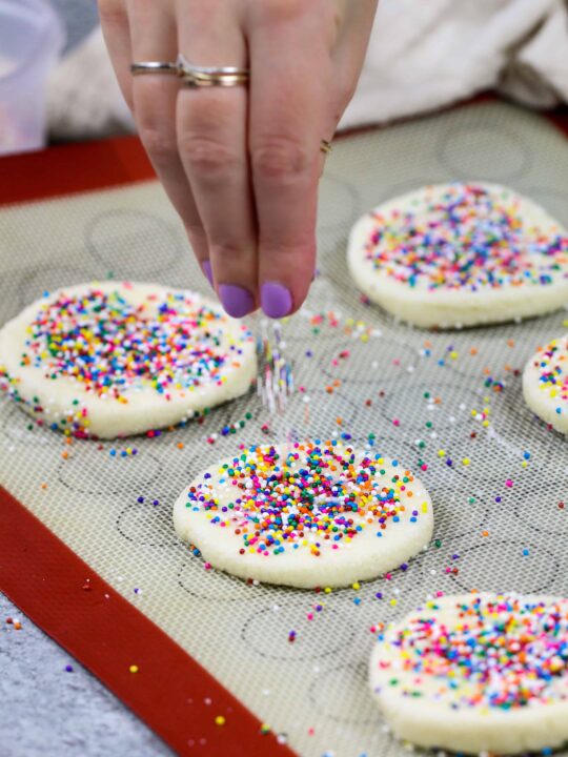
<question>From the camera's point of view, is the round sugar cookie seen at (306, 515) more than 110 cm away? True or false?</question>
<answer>False.</answer>
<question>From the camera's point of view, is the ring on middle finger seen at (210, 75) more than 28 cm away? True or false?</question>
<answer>True.</answer>
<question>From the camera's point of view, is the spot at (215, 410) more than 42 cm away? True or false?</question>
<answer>True.</answer>
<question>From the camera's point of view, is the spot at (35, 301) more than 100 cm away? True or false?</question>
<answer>False.</answer>
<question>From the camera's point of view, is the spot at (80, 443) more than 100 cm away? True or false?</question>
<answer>False.</answer>
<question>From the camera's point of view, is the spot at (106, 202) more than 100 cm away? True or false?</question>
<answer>False.</answer>
